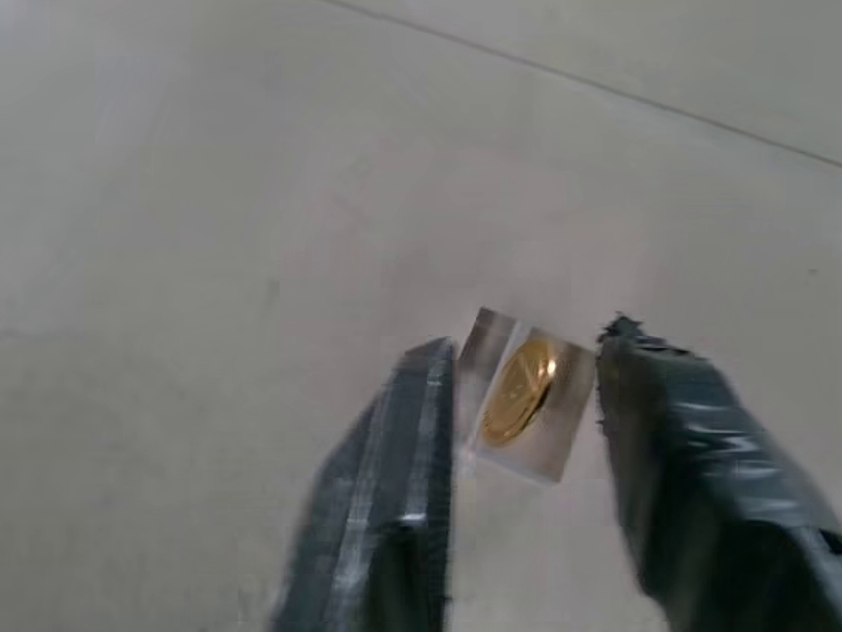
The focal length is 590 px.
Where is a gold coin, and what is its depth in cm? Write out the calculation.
Position in the image: (527, 375)
Opposite edges: (493, 445), (545, 341)
Apparent size = sqrt((545 - 493)**2 + (445 - 341)**2) = 116 px
Actual size ~ 2.6 cm
Distance = focal length * actual size / apparent size = 590 * 2.6 / 116 = 13.2 cm
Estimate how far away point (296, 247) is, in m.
0.147
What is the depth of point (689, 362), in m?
0.080
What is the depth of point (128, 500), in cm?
12.0
